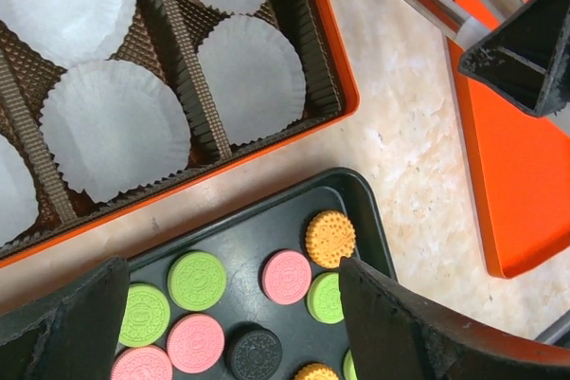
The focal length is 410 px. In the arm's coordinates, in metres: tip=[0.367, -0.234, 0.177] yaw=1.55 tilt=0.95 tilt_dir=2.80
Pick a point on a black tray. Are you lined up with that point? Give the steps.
Black tray: pixel (262, 228)
Where the gripper would land if lowered vertically: (151, 245)
Offset right in the picture ≈ 0.095 m
Offset up in the picture ≈ 0.010 m
Picture right, in the arm's axes = (cos(yaw), sin(yaw)) = (cos(1.55), sin(1.55)) = (0.021, 1.000)
Picture up, in the arm's axes = (-sin(yaw), cos(yaw)) = (-1.000, 0.021)
Move = offset right · picture right + offset up · picture up = 0.095 · (0.021, 1.000) + 0.010 · (-1.000, 0.021) = (-0.008, 0.095) m
New position = tip + move = (0.367, -0.234) + (-0.008, 0.095) = (0.359, -0.139) m
Length of the move = √((-0.008)² + 0.095²) = 0.095 m
Lined up (within 0.02 m)? 0.095 ≥ 0.02, so no
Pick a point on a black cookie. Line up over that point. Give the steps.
Black cookie: pixel (254, 349)
Where the gripper would land if lowered vertically: (151, 245)
Offset right in the picture ≈ 0.084 m
Offset up in the picture ≈ -0.084 m
Picture right, in the arm's axes = (cos(yaw), sin(yaw)) = (cos(1.55), sin(1.55)) = (0.021, 1.000)
Picture up, in the arm's axes = (-sin(yaw), cos(yaw)) = (-1.000, 0.021)
Move = offset right · picture right + offset up · picture up = 0.084 · (0.021, 1.000) + (-0.084) · (-1.000, 0.021) = (0.086, 0.082) m
New position = tip + move = (0.367, -0.234) + (0.086, 0.082) = (0.453, -0.152) m
Length of the move = √(0.086² + 0.082²) = 0.119 m
Lined up to begin with (within 0.02 m)? 0.119 ≥ 0.02, so no
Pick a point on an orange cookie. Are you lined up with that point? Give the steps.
Orange cookie: pixel (329, 230)
Where the gripper would land if lowered vertically: (151, 245)
Offset right in the picture ≈ 0.154 m
Offset up in the picture ≈ 0.008 m
Picture right, in the arm's axes = (cos(yaw), sin(yaw)) = (cos(1.55), sin(1.55)) = (0.021, 1.000)
Picture up, in the arm's axes = (-sin(yaw), cos(yaw)) = (-1.000, 0.021)
Move = offset right · picture right + offset up · picture up = 0.154 · (0.021, 1.000) + 0.008 · (-1.000, 0.021) = (-0.005, 0.154) m
New position = tip + move = (0.367, -0.234) + (-0.005, 0.154) = (0.362, -0.080) m
Length of the move = √((-0.005)² + 0.154²) = 0.154 m
Lined up (within 0.02 m)? 0.154 ≥ 0.02, so no
